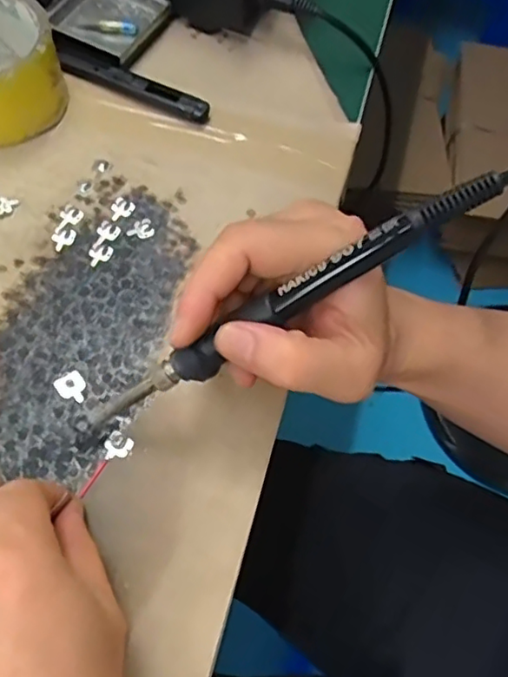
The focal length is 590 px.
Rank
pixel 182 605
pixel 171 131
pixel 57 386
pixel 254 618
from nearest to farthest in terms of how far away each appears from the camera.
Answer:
pixel 182 605 < pixel 57 386 < pixel 171 131 < pixel 254 618

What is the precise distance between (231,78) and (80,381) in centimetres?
24.6

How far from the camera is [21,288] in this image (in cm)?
33.0

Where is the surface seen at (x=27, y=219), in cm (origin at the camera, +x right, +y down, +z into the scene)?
(-13.5, -7.1, 35.2)

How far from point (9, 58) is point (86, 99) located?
6.6 cm

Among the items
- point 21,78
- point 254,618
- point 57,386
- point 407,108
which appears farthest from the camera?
point 407,108

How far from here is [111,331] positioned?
324mm

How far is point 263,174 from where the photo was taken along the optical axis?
0.389 meters

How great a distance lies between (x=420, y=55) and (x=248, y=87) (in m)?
1.086

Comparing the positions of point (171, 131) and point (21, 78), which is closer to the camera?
point (21, 78)

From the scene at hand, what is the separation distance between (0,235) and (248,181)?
15.5 cm

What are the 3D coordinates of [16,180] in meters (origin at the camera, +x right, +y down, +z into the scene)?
(-0.146, -0.097, 0.366)

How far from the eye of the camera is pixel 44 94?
1.211 feet

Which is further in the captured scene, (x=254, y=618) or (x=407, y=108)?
(x=407, y=108)

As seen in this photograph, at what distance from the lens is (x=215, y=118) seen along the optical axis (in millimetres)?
407

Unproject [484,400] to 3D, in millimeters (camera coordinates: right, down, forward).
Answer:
(124, 34, 324)

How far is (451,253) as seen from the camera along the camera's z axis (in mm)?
1276

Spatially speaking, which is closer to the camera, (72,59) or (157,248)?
(157,248)

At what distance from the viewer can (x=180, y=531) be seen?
0.273 m

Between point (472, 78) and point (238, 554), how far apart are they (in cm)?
134.6

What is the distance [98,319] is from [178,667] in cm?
18.2

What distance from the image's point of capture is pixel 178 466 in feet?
0.952

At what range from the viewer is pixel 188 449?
0.971 feet
